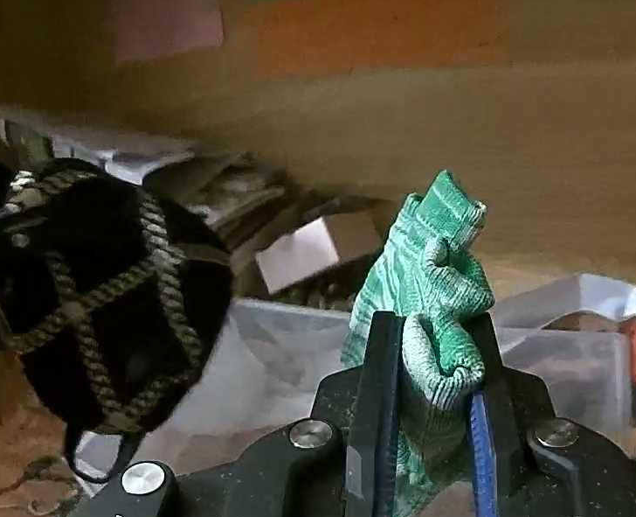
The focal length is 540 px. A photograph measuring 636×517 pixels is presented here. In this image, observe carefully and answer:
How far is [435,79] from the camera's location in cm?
34.9

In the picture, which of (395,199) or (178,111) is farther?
(178,111)

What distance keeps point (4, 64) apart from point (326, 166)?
0.352 metres

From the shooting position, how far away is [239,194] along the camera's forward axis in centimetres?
42.1

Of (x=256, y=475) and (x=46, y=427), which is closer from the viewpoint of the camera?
(x=256, y=475)

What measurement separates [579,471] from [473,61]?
0.314m

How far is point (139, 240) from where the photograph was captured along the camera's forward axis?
0.209 m

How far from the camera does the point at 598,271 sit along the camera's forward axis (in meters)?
0.351

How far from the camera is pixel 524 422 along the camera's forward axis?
0.080 m

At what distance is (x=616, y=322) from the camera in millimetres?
351

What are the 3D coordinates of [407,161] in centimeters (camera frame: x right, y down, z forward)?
(6.6, -7.2, 39.2)

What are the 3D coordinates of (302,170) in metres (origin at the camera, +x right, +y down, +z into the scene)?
(-0.013, -0.073, 0.448)

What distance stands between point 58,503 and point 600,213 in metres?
0.424

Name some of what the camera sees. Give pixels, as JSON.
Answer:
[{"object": "clear plastic box", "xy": [554, 355]}]

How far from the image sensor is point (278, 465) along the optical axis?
0.247 ft

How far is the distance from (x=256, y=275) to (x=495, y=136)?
0.688ft

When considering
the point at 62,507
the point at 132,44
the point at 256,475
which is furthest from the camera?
the point at 132,44

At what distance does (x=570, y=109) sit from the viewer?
1.010 feet
